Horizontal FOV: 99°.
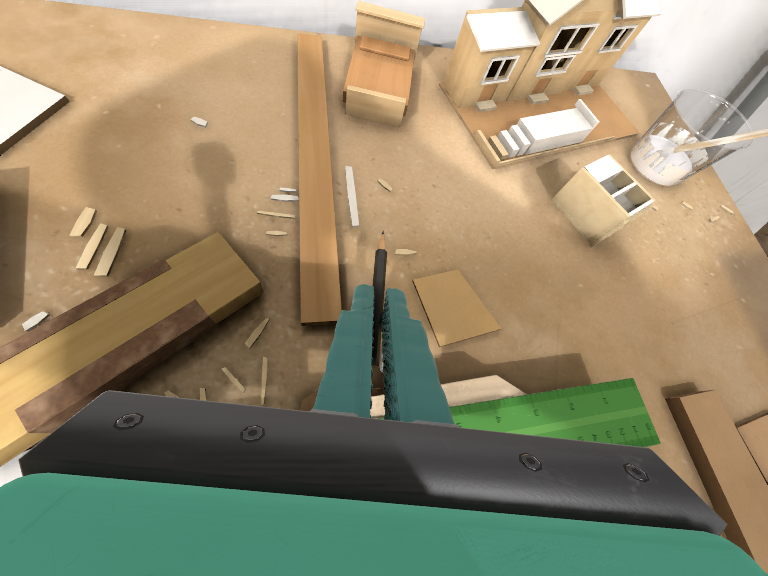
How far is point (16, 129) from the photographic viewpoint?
25.1cm

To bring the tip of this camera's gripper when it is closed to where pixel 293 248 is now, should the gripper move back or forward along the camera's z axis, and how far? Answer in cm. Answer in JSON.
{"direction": "forward", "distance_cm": 4.8}

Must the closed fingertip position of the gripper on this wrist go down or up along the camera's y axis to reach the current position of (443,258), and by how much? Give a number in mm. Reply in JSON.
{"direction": "up", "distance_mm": 35}

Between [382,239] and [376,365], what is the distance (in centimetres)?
8.9

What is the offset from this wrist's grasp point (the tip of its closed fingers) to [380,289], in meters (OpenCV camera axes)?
(0.002, -0.009, 0.006)

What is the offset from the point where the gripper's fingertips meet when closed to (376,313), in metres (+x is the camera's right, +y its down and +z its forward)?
(-0.001, 0.006, -0.001)

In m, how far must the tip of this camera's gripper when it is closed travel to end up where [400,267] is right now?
0.065

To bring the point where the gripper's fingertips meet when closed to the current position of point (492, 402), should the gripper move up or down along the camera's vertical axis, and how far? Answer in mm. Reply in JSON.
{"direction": "down", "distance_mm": 59}

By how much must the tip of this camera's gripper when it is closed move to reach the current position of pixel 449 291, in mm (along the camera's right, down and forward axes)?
(55, -8, 51)

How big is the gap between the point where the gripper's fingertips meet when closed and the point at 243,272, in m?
0.094

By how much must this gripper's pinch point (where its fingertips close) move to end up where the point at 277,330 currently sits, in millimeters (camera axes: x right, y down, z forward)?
(-70, 19, 21)

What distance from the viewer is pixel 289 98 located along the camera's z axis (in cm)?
31.8

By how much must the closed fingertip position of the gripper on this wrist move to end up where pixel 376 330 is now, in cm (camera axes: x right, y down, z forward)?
(-0.1, 1.6, -0.6)

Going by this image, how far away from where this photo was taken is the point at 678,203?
0.349 meters

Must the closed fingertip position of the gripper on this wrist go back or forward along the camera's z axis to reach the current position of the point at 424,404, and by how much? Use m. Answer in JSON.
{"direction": "back", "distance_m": 0.108}

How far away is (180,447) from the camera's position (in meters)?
0.061

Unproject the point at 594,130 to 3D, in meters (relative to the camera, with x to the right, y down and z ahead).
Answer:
(0.236, -0.176, 0.369)

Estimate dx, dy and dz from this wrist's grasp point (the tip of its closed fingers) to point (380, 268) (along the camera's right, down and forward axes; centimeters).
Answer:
(0.2, -2.3, 1.3)
